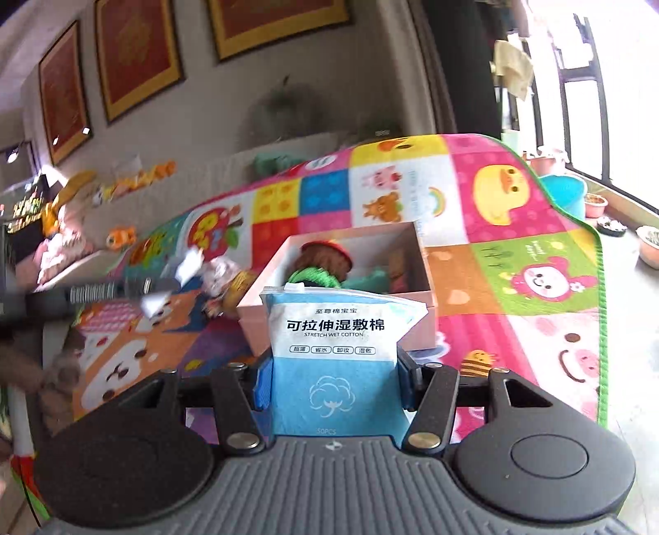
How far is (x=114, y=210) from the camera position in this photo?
57.20 inches

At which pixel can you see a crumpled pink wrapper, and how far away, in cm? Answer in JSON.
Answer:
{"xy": [218, 269], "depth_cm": 45.0}

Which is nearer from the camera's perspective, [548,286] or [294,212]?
[548,286]

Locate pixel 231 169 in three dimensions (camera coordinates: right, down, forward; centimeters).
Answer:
(-44.3, -47.0, 122.6)

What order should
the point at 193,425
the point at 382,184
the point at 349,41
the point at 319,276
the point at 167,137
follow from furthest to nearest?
the point at 167,137
the point at 349,41
the point at 382,184
the point at 319,276
the point at 193,425

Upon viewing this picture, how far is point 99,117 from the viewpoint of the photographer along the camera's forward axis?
138.5 centimetres

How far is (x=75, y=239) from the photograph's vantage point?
1.480 metres

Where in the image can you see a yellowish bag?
(241, 284)

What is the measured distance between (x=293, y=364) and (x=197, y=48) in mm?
1763

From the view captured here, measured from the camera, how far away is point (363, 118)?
1.226m

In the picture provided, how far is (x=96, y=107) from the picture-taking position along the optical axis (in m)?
1.346

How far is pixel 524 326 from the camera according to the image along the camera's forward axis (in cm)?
29.2

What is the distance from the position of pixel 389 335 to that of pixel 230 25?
5.547 feet

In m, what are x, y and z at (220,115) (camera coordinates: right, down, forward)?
(-0.566, -0.815, 1.315)

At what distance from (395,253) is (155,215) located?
1.431 meters

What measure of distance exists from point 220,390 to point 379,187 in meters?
0.516

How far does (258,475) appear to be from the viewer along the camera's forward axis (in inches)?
1.83

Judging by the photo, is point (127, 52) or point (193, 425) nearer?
point (193, 425)

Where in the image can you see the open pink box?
(419, 328)

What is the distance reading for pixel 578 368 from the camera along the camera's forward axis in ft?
0.731
